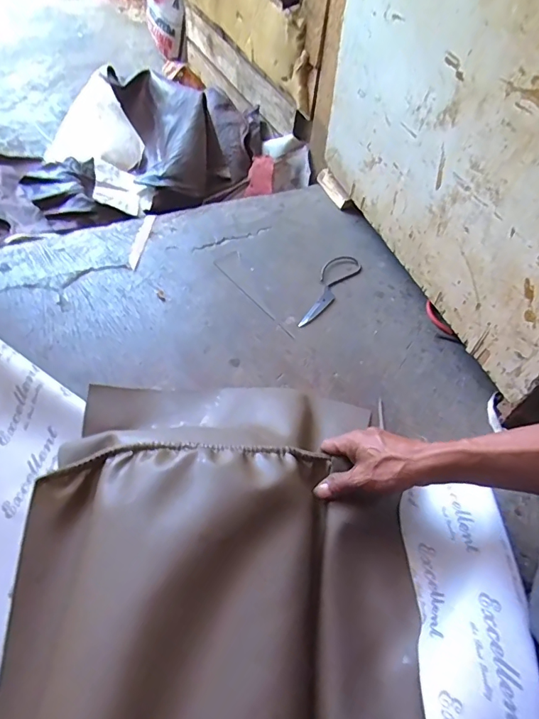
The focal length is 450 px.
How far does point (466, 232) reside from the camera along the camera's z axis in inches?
23.30

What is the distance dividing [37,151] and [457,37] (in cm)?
103.6

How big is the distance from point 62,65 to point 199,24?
0.438 meters

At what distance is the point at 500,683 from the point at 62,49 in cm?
184.3

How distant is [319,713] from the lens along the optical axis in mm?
402

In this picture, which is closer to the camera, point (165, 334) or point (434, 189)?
point (434, 189)

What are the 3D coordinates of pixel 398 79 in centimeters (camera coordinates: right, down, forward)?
(17.8, -38.4, 63.1)

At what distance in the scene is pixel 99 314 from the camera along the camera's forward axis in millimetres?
718

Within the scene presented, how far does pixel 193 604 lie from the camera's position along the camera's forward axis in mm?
398

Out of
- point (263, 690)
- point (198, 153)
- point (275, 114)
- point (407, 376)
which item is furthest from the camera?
point (275, 114)

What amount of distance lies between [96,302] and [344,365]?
0.400 m

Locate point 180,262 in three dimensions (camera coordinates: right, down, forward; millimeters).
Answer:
(-150, -165, 787)

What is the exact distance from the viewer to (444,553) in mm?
505

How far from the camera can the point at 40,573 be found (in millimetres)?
441

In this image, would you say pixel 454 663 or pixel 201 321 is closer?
pixel 454 663

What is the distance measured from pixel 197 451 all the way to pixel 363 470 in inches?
6.95

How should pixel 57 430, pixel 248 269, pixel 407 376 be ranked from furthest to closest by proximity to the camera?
pixel 248 269 > pixel 407 376 > pixel 57 430

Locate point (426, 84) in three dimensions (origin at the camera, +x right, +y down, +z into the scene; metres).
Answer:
(0.200, -0.349, 0.581)

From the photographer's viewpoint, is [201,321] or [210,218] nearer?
[201,321]

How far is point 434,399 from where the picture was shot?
67.2 cm

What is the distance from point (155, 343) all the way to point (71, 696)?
44.1 cm

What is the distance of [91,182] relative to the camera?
950 mm

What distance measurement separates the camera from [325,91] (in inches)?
33.99
